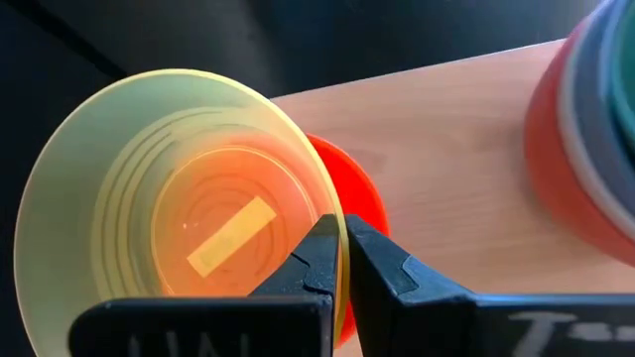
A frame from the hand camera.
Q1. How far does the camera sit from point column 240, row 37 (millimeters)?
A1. Estimated at 314 mm.

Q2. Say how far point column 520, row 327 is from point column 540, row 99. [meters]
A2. My estimate is 0.171 m.

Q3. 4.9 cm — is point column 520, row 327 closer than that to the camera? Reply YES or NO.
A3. YES.

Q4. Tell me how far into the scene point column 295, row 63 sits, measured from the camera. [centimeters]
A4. 30.1 cm.

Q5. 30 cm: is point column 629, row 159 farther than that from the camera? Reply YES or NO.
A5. NO.

